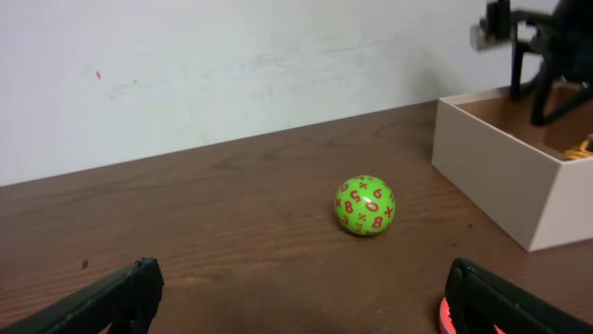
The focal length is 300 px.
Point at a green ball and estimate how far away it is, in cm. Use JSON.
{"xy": [365, 199], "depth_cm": 30.9}
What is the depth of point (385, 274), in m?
0.29
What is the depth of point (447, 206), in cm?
36.8
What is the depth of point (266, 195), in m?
0.44
